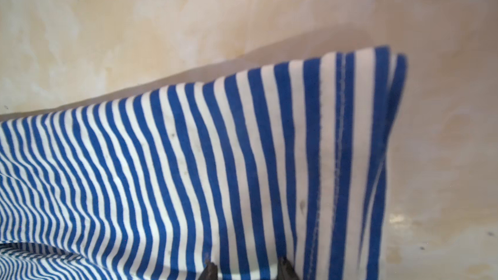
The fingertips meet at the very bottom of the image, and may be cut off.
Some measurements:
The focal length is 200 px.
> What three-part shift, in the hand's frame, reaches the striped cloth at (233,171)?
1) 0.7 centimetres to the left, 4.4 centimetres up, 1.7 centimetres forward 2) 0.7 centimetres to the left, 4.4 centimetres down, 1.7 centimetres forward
1)
